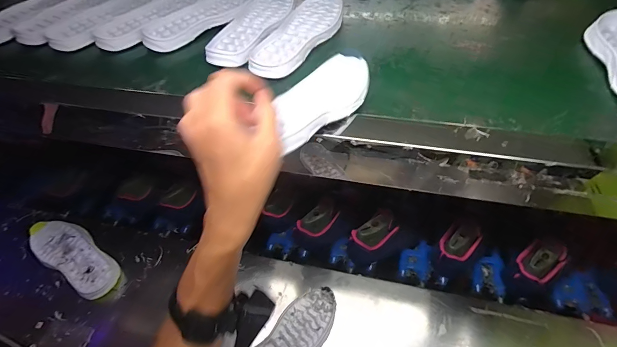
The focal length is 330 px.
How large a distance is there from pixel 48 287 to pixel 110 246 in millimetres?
127

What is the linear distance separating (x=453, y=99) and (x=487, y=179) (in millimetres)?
111

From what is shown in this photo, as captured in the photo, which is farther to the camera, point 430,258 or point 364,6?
point 430,258

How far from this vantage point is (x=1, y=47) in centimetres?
61.4

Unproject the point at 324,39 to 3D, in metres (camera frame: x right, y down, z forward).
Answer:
(0.025, -0.211, 0.512)

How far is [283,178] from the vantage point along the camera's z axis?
2.274ft

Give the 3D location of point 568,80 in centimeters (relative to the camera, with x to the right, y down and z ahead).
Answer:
(34.2, -12.2, 42.7)

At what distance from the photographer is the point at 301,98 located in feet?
1.286

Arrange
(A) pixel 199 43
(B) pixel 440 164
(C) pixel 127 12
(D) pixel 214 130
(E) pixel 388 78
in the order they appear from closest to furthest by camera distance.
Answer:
1. (D) pixel 214 130
2. (B) pixel 440 164
3. (E) pixel 388 78
4. (A) pixel 199 43
5. (C) pixel 127 12

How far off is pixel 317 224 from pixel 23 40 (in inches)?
24.89

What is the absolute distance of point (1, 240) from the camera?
73.6 centimetres

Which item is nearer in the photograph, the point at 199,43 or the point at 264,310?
the point at 264,310

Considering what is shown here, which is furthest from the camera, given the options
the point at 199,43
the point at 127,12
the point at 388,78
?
the point at 127,12

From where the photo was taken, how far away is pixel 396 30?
521 millimetres

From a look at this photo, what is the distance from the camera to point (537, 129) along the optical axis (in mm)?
373

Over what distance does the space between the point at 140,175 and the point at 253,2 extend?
465 mm

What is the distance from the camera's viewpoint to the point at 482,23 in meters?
0.516

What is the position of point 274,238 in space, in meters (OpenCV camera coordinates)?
(-0.075, 0.143, 0.716)

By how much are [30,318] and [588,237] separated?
1102 millimetres

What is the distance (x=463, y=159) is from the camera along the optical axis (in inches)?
14.20

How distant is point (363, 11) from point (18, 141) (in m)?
0.972

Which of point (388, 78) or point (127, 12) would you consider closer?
point (388, 78)

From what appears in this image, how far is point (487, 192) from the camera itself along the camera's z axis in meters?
0.391
